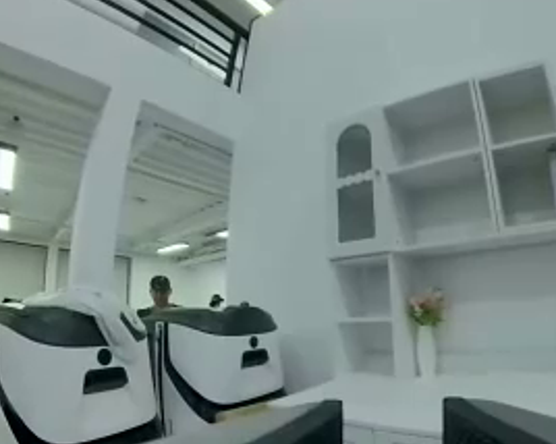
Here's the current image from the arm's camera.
Quick one: depth of pixel 422,306?
Answer:
Looks like 107 cm.
Quick one: depth of pixel 355,183?
Answer:
Looks like 128 cm.
Quick one: depth of pixel 148,167?
Answer:
Looks like 344 cm.
Quick one: depth of pixel 488,330?
Answer:
Looks like 96 cm.
Quick one: depth of pixel 505,189?
Answer:
Looks like 102 cm.
Quick one: depth of pixel 415,77?
Answer:
Looks like 145 cm.
